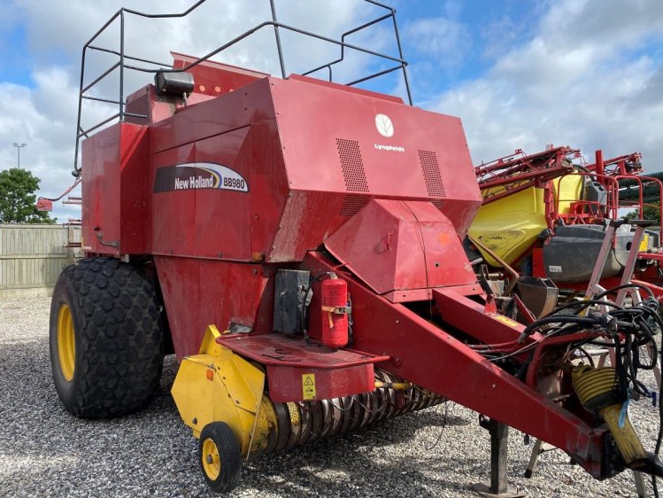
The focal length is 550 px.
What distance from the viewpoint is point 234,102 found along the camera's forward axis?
11.7 feet

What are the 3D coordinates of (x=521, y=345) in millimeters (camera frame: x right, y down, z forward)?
(969, 489, 2792)

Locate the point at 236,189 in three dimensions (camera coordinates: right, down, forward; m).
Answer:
(-0.62, -0.39, 3.58)

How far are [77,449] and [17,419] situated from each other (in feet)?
3.36

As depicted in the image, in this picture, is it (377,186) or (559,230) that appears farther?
(559,230)

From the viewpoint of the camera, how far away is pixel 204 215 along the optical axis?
12.8ft

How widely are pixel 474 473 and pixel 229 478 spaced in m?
1.56

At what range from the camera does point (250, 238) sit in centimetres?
346

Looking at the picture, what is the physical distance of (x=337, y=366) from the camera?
277 cm

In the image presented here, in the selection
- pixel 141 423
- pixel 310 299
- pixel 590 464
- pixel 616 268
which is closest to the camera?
pixel 590 464

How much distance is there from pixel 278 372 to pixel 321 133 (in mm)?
1477

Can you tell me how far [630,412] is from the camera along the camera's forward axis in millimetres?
4752

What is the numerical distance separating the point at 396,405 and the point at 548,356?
133 centimetres

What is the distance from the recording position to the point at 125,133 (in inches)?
178

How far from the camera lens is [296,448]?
3.83m

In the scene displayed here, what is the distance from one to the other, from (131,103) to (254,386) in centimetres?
349

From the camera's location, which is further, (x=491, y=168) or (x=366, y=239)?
(x=491, y=168)

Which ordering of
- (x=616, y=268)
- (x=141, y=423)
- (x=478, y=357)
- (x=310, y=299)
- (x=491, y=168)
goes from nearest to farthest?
(x=478, y=357), (x=310, y=299), (x=141, y=423), (x=616, y=268), (x=491, y=168)

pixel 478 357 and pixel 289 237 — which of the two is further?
pixel 289 237

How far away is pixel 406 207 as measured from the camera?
3585 mm

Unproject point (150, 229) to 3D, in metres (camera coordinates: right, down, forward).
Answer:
(-1.53, -0.17, 4.66)

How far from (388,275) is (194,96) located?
297 centimetres

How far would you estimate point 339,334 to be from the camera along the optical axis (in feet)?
10.2
